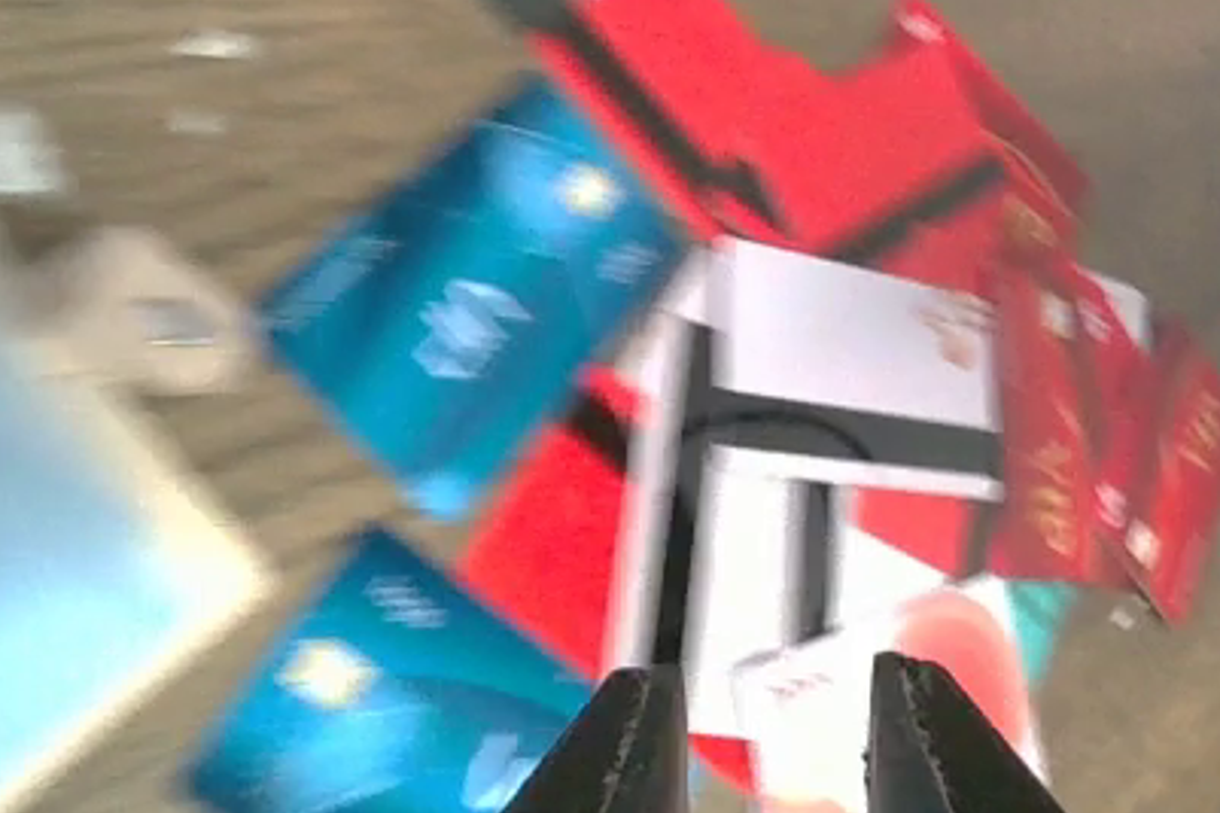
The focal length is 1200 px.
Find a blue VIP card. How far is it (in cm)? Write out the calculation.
Pixel: (445, 321)
Endpoints: (387, 192), (573, 388)
Apparent size = √((573 - 387)² + (388 - 192)²) = 270 px
Real size ≈ 5.4 cm
Depth = focal length · real size / apparent size = 1200 · 5.4 / 270 = 24.0 cm
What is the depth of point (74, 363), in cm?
19.1
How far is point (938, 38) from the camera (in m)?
0.345
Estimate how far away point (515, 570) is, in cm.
22.8
